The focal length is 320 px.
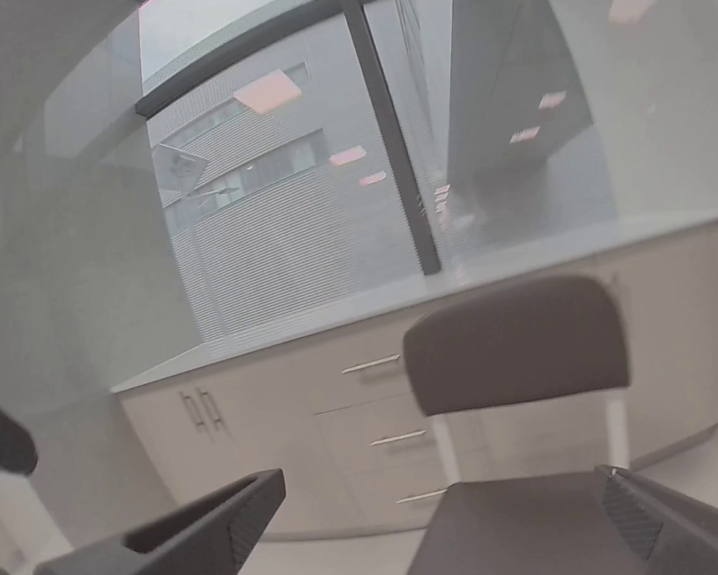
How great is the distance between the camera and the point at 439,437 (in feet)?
1.969

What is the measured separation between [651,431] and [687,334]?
0.312m

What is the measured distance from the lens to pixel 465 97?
109.5 cm

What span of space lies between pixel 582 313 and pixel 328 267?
1.022m

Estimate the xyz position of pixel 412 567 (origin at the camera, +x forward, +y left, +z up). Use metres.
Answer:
(0.410, -0.063, -0.445)

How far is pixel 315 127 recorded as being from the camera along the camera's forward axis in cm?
125.6

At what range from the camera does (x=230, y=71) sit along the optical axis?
1351mm

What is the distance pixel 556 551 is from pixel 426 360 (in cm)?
38.1

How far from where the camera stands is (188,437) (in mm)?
1033

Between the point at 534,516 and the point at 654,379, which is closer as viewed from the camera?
the point at 534,516

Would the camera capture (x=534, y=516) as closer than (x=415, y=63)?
Yes

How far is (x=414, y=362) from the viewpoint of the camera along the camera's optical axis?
1.916 feet

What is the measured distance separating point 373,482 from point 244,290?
0.981 metres

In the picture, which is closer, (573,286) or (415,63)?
(573,286)

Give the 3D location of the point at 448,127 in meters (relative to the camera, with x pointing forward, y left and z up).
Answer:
(1.117, -0.311, 0.601)

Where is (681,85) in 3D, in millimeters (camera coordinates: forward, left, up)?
(518, -818, 578)

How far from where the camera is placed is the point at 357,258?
4.195ft

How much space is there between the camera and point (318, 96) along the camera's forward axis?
123.7 centimetres

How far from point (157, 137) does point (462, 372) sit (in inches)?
71.49

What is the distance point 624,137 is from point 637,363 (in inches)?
32.30

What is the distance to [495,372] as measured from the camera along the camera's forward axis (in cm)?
50.2

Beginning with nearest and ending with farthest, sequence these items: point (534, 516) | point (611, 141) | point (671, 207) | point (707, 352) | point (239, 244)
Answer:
point (534, 516) → point (707, 352) → point (671, 207) → point (611, 141) → point (239, 244)

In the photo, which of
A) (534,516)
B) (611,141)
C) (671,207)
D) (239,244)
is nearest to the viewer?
(534,516)
